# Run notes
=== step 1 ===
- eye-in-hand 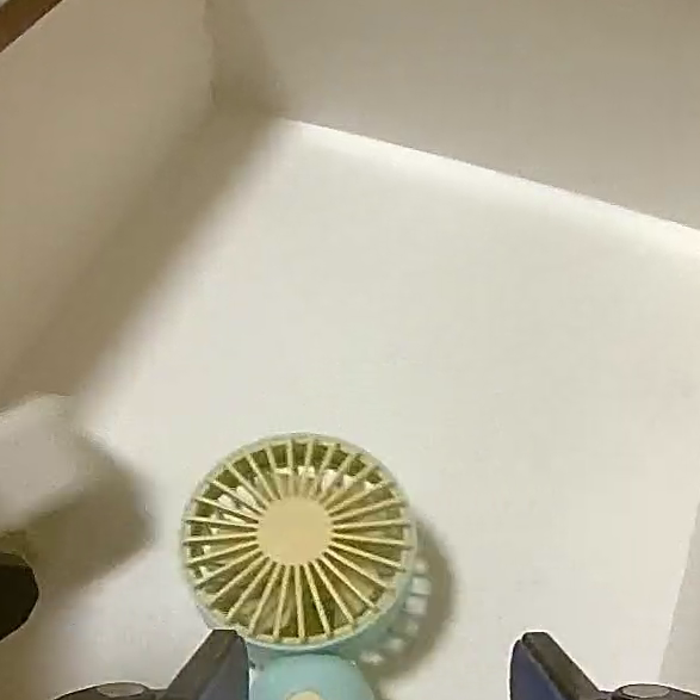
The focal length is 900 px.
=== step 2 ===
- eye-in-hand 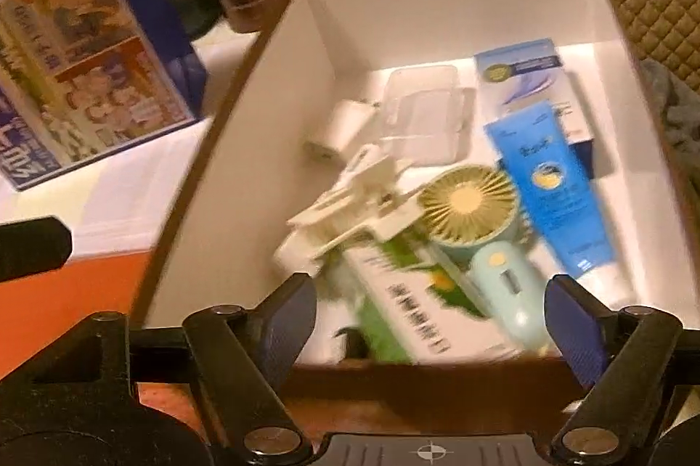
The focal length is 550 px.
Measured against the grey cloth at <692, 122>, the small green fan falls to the left in the image.
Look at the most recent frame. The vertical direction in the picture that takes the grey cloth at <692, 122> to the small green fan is down.
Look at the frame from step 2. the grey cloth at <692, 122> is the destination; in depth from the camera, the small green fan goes farther
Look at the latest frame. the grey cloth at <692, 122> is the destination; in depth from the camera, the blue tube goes farther
